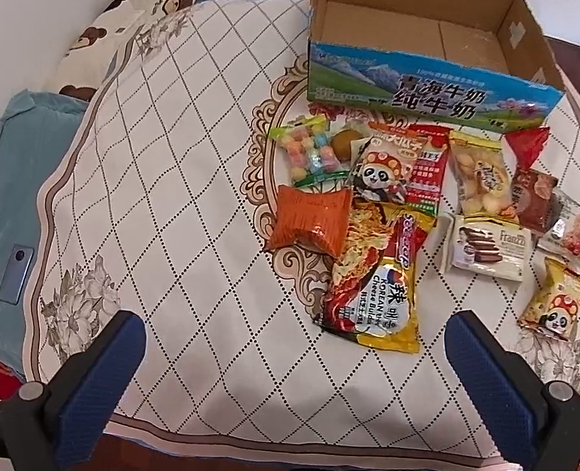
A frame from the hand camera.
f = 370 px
<question>Please determine whether pixel (9, 302) is closer to the camera than the empty cardboard milk box seen at (434, 94). True or false?</question>
<answer>false</answer>
<question>depth from camera for pixel (197, 19)
Answer in mm. Digits only.</question>
<answer>520</answer>
<question>ok so the yellow panda snack bag seen at (556, 299) and the white quilted cover seen at (183, 183), which one is further away from the camera in this shot</question>
<answer>white quilted cover</answer>
